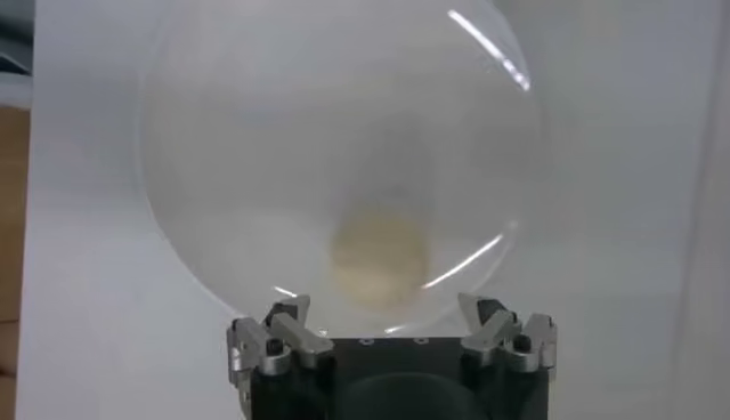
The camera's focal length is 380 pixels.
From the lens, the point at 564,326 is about 0.36 meters away.
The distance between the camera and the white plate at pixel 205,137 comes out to 0.29 meters.
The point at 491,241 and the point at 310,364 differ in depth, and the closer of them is the point at 310,364.
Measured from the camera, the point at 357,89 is 0.31 meters away.
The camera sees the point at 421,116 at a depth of 0.32 meters.
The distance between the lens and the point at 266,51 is 0.29 meters.
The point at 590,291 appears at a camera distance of 0.36 meters.
